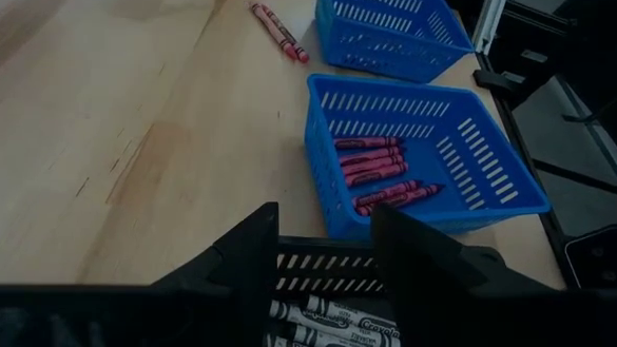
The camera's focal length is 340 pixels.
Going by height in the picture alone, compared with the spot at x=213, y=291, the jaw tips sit higher.
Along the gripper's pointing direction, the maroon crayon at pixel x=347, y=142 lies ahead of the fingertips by 169 millimeters.
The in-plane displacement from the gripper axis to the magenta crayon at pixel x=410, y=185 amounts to 79 millimeters to the right and 55 millimeters down.
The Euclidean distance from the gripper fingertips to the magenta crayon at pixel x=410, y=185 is 179 millimeters.
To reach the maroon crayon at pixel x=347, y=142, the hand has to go right.
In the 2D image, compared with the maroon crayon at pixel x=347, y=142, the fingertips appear lower.
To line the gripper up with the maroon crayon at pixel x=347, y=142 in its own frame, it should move 30 millimeters to the right and 26 millimeters down.
